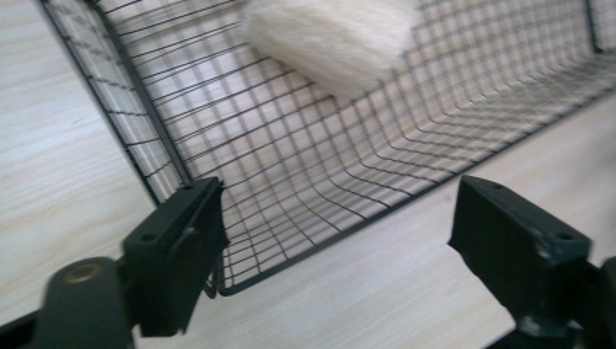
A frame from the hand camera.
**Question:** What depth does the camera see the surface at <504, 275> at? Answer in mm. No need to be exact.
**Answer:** The surface at <504, 275> sits 75 mm from the camera.

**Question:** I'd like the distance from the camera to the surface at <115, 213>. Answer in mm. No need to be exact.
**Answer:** From the lens, the surface at <115, 213> is about 188 mm away.

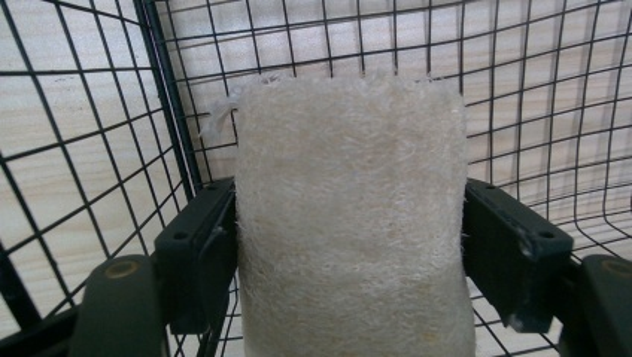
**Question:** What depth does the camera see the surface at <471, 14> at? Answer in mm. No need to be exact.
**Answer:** The surface at <471, 14> sits 119 mm from the camera.

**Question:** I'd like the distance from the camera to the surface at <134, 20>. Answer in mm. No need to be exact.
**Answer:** From the lens, the surface at <134, 20> is about 110 mm away.

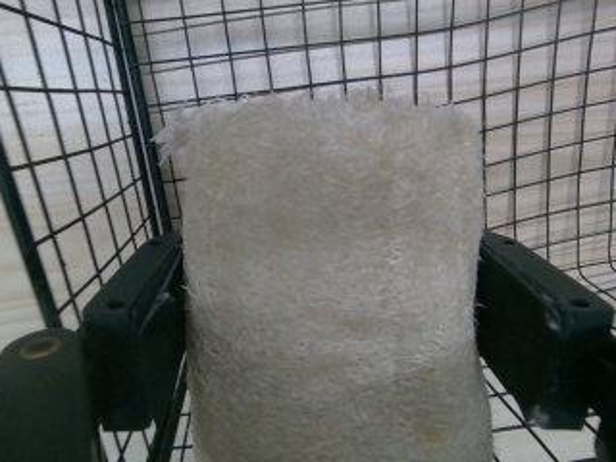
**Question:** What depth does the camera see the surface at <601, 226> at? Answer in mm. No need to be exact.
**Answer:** The surface at <601, 226> sits 177 mm from the camera.

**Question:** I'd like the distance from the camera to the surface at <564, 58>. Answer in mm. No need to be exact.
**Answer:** From the lens, the surface at <564, 58> is about 155 mm away.

